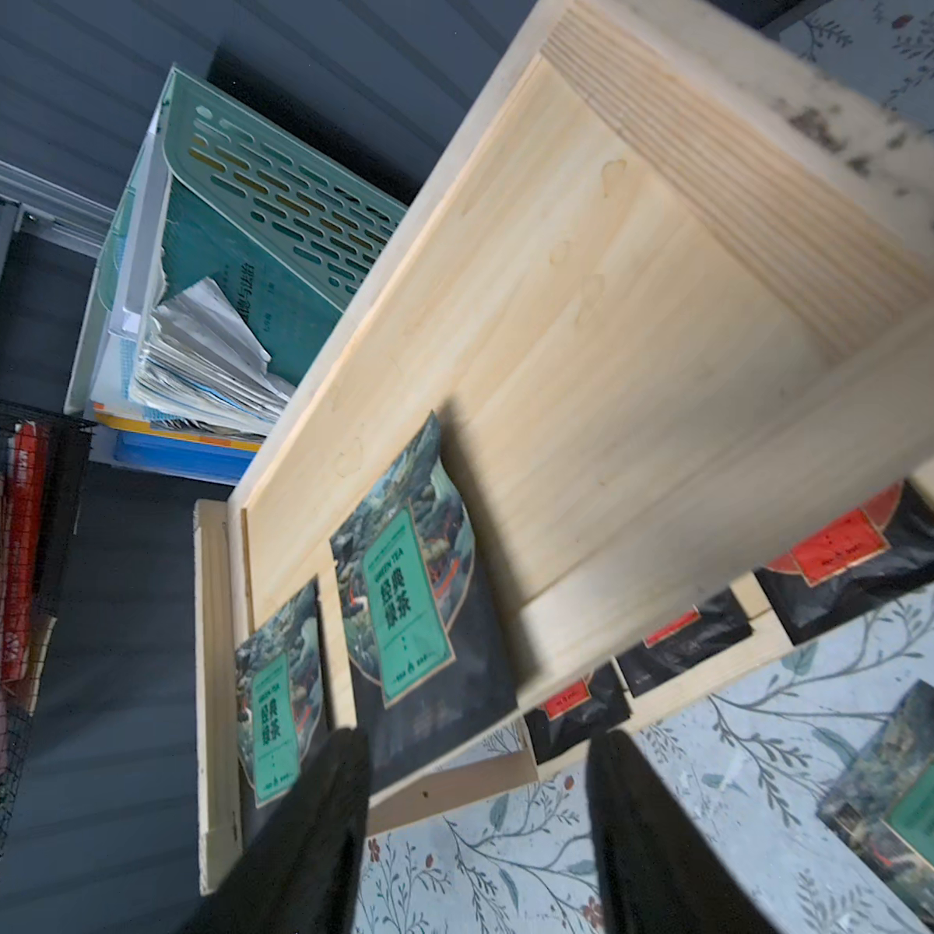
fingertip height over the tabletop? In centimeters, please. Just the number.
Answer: 24.6
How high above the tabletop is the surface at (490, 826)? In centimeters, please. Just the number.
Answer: 0.0
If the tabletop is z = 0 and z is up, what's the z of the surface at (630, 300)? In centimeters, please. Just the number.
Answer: 21.2
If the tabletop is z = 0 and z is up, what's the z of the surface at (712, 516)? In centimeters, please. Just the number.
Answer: 21.3
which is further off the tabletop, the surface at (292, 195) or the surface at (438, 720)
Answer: surface at (438, 720)
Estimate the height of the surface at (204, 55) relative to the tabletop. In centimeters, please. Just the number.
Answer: 25.4
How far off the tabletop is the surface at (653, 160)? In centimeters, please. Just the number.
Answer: 21.4
